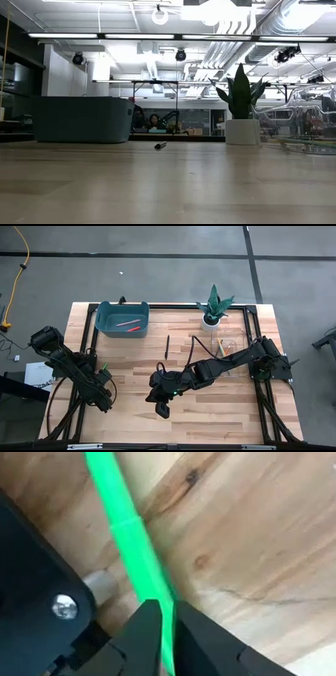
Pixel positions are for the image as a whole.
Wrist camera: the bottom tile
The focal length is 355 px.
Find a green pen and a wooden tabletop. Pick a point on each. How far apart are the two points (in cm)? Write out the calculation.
Green pen: pixel (113, 510), depth ~ 12.2 cm
Wooden tabletop: pixel (311, 521), depth ~ 10.6 cm
Difference across the image ~ 6.1 cm
Depth difference = 12.2 - 10.6 = 1.6 cm
Straight-line distance = sqrt(difference across the image**2 + depth difference**2) = sqrt(6.1**2 + 1.6**2) = 6.3 cm
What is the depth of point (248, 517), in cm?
11.4
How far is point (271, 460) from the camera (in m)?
0.106
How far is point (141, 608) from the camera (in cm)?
9.7
